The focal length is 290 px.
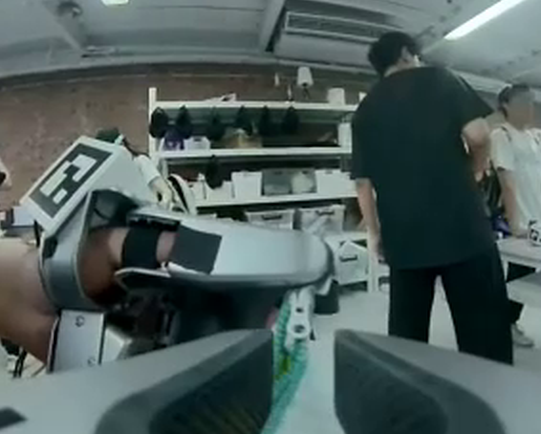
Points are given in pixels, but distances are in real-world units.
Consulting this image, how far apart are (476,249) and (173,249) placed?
3.290ft

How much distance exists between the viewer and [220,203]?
255.3 cm

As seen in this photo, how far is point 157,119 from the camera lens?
92.49 inches

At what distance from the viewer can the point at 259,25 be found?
285.4 centimetres

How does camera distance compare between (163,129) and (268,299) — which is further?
(163,129)

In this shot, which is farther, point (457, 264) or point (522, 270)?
point (522, 270)

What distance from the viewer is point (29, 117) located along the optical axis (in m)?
2.720

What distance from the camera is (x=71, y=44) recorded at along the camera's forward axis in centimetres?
250.5

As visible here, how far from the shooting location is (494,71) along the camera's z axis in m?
3.527

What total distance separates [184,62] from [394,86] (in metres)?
2.848

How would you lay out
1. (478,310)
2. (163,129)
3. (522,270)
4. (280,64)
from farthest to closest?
(280,64), (163,129), (522,270), (478,310)

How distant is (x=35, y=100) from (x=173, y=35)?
1.794 m

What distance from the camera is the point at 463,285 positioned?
2.809 feet

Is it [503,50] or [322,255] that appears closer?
[322,255]

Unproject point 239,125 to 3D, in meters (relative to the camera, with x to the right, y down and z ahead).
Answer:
(-0.289, -0.839, 2.562)

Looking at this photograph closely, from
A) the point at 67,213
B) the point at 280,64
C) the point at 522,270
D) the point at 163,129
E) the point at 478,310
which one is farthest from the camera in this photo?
the point at 280,64

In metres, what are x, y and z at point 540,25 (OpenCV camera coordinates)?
(3.254, -2.267, 2.180)

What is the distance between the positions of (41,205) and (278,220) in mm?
2489

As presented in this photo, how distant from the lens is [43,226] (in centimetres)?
13.6

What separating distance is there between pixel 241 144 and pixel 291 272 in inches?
98.30

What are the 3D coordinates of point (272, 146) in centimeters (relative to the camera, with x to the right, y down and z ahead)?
(1.4, -67.0, 267.6)

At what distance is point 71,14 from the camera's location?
1.714m

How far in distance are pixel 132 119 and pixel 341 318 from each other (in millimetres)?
2950
